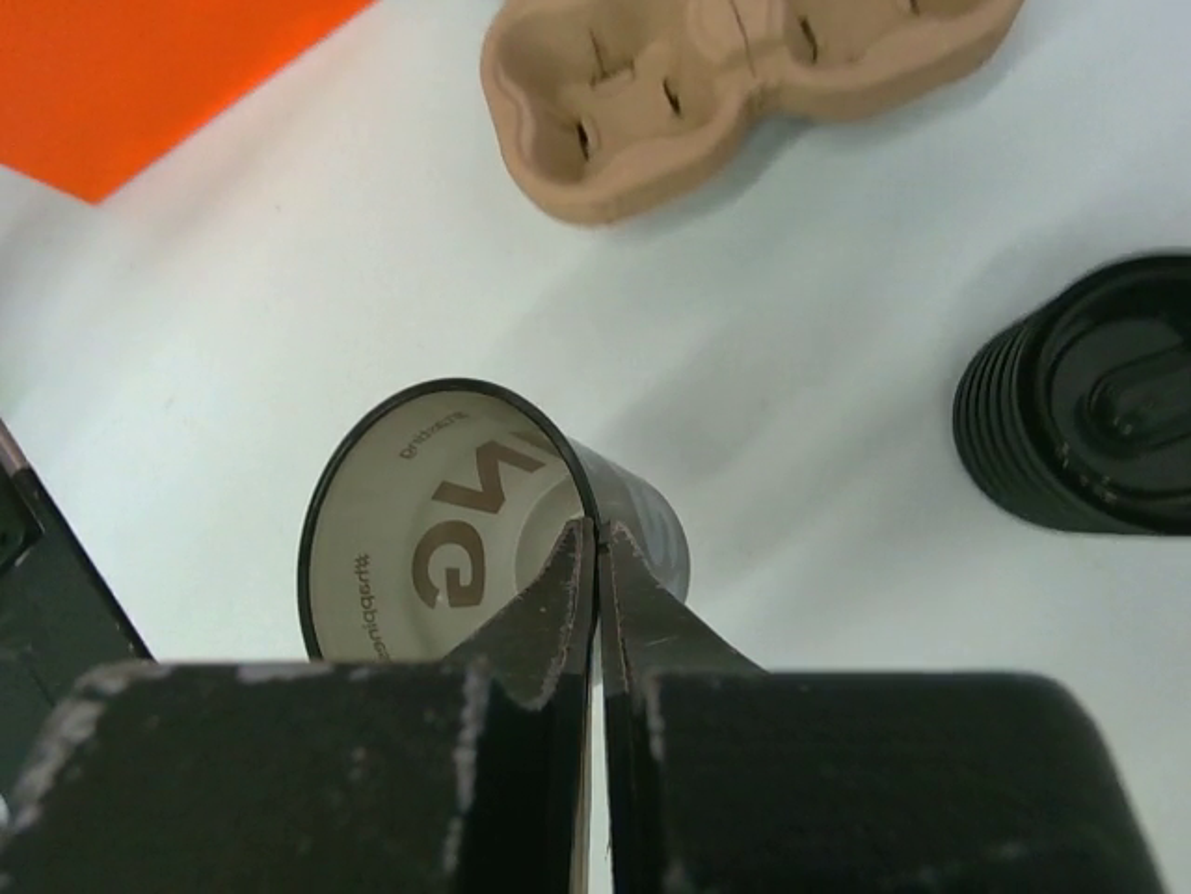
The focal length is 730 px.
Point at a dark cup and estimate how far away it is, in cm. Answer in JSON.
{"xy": [1072, 405], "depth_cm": 24.4}
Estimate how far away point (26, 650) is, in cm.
41.2
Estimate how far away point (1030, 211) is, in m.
0.312
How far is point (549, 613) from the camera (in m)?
0.095
